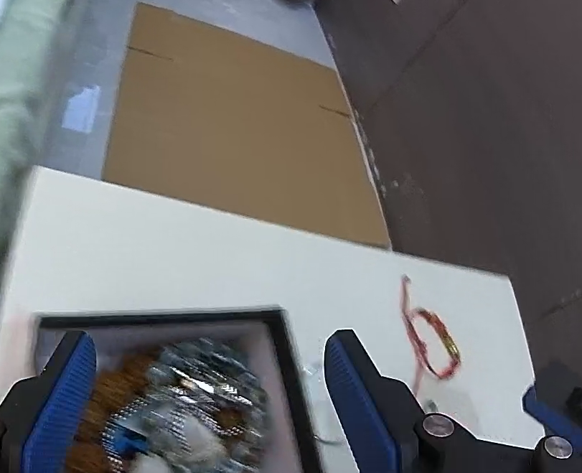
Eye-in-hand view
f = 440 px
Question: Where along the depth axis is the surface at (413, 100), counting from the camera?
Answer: The depth is 108.4 cm.

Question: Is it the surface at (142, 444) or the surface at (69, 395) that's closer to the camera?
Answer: That's the surface at (69, 395).

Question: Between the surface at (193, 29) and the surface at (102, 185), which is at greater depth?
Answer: Looks like the surface at (193, 29).

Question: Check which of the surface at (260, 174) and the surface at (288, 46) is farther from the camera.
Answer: I think the surface at (288, 46).

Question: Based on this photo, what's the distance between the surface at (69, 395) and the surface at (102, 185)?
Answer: I get 17.3 cm.

